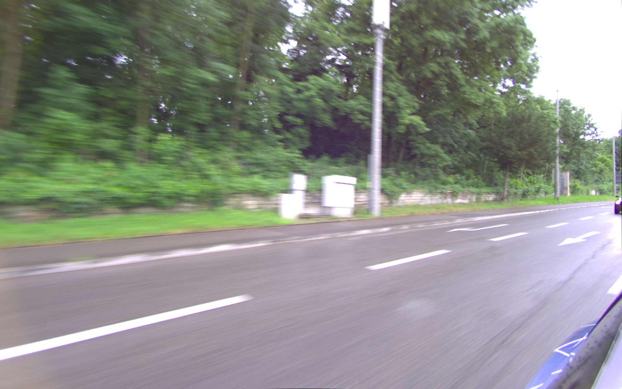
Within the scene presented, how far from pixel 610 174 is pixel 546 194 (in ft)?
126

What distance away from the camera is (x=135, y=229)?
9011 millimetres

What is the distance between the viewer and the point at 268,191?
13706 millimetres

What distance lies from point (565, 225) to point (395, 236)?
30.1 feet

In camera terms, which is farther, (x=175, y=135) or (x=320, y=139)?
(x=320, y=139)

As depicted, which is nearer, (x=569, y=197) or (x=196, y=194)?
(x=196, y=194)

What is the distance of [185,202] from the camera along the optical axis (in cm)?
1175

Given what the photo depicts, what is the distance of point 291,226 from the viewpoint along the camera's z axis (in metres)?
11.6

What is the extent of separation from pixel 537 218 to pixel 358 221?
34.3 feet

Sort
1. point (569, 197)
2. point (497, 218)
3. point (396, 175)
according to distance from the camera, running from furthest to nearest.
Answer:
point (569, 197)
point (396, 175)
point (497, 218)

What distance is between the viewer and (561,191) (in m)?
40.5

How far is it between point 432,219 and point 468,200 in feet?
41.7

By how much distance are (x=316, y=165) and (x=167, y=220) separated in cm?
930

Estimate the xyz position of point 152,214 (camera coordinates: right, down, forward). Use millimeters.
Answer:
(-5313, 784, 11029)

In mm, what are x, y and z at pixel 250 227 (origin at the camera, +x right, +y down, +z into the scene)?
(-1936, 1200, 11076)

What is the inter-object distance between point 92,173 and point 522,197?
36.0m

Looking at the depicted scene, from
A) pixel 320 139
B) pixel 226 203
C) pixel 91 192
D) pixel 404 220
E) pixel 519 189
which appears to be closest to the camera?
pixel 91 192

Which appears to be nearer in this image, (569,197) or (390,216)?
(390,216)

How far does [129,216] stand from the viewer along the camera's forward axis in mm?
10219

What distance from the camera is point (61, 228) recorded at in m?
8.43

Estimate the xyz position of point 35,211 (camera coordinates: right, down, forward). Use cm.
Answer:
(-766, 57, 907)

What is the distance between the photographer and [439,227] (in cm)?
1303

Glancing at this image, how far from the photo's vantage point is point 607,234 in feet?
36.8
